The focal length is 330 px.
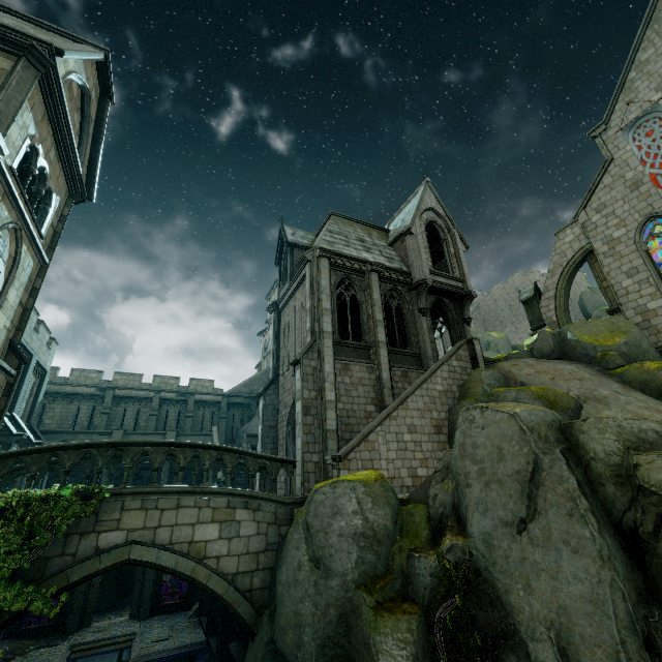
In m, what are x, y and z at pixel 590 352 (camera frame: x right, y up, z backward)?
(12.73, -1.04, -16.27)

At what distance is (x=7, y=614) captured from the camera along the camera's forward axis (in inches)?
272

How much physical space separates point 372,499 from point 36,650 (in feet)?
68.9

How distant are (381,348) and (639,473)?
12388 mm

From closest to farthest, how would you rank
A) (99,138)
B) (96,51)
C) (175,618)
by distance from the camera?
(96,51) < (99,138) < (175,618)

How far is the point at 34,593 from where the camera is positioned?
6883mm

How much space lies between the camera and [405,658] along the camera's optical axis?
6.08 m

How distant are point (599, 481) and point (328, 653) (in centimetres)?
665

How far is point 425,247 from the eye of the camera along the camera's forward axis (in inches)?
870

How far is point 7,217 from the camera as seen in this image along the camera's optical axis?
10.2 m

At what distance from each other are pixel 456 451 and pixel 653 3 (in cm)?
2887

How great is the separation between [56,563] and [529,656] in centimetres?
991

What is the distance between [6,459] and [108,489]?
2422 mm

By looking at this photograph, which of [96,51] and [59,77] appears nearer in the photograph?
[59,77]

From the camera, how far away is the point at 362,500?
27.2 ft

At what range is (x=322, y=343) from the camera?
632 inches

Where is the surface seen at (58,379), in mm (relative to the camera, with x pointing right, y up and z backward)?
(-21718, -3833, -26375)

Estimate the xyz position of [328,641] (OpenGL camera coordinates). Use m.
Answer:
(-0.06, -6.81, -7.25)

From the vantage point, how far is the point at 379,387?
16797 millimetres

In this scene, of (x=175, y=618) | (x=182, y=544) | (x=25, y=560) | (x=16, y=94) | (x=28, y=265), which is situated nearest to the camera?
(x=25, y=560)

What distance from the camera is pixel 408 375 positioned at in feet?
59.5

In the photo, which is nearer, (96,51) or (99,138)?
(96,51)

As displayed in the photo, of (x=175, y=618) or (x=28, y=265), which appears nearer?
(x=28, y=265)
